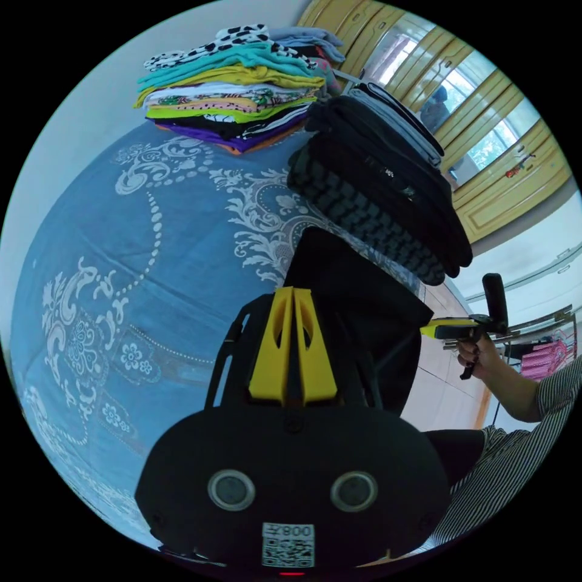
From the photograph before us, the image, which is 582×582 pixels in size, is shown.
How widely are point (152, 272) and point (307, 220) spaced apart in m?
0.33

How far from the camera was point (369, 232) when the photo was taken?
1.106 feet

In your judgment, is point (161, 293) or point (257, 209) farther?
point (257, 209)

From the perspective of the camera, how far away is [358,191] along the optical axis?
276 millimetres

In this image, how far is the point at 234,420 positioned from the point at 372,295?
34.0 centimetres

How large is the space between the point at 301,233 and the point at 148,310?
0.33 metres

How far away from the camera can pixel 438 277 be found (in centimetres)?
36.4

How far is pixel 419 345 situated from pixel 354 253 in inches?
10.56

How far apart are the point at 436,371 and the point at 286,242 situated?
2.13 metres

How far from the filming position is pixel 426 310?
354mm

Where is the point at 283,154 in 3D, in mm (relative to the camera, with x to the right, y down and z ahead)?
(-30, -419, 401)

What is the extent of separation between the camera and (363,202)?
0.29m

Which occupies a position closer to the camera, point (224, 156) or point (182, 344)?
point (182, 344)

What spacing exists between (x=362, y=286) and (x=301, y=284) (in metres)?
0.13

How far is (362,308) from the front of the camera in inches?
12.56

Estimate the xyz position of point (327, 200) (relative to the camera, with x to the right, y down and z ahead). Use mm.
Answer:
(68, -194, 310)

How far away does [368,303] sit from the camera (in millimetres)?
326

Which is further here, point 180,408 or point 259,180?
point 259,180

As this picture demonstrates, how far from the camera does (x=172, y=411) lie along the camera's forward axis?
198 millimetres

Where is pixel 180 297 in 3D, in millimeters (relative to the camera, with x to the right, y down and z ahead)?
(-190, 0, 252)

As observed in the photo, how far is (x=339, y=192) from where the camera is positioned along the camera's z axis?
0.29 m
